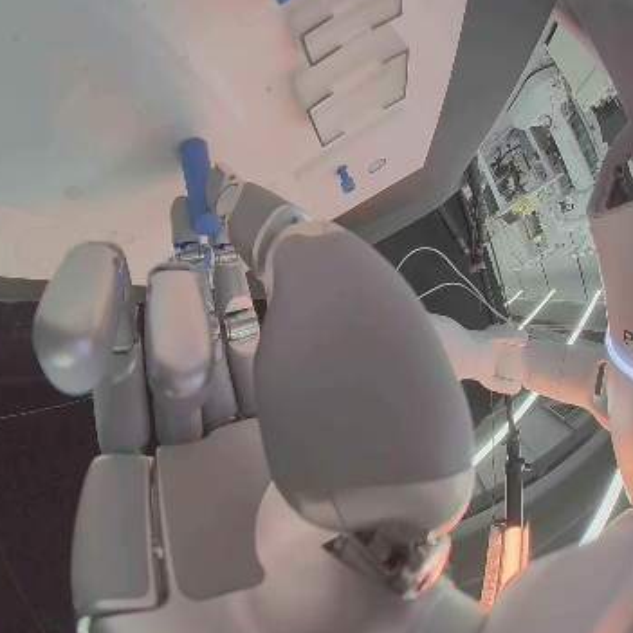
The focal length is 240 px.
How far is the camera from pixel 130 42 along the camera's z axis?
0.051m

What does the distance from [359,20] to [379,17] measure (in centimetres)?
1.1

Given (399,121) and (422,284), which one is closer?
(399,121)

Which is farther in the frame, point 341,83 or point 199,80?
point 341,83

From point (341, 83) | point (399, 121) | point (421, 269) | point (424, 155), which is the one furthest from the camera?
point (421, 269)

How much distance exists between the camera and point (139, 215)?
0.145m

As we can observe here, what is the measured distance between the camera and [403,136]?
21.9cm

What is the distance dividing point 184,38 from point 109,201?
10.2 cm

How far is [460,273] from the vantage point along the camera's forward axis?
72.2 cm

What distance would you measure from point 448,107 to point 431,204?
0.455 m

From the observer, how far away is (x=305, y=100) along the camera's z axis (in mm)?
114

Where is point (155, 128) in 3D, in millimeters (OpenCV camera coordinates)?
(-84, -78, 93)

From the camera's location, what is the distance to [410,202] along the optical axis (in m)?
0.491

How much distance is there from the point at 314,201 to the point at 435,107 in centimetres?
15.7

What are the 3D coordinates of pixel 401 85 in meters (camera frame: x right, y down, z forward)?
(0.059, -0.115, 0.122)

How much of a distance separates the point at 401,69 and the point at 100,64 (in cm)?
15.9

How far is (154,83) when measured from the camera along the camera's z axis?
7.3 cm

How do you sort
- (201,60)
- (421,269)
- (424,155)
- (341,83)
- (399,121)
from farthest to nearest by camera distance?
1. (421,269)
2. (424,155)
3. (399,121)
4. (341,83)
5. (201,60)

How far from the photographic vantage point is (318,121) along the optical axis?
12.7 centimetres

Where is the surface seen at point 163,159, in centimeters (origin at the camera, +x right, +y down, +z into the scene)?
(-9.1, -7.4, 11.3)

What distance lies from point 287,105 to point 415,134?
17.1 centimetres

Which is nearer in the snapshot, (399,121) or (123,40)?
(123,40)

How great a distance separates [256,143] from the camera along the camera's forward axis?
0.483ft
